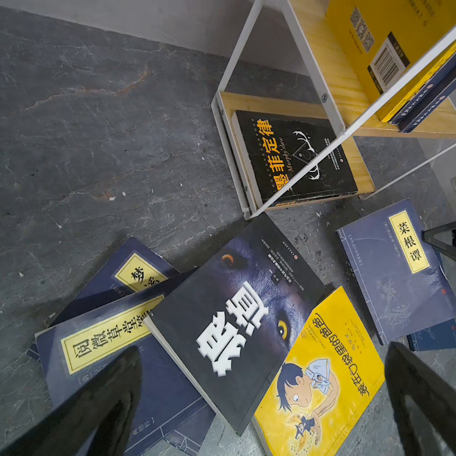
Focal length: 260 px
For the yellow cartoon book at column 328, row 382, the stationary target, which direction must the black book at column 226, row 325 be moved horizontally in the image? right
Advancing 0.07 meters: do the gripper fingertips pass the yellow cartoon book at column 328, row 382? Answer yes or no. no
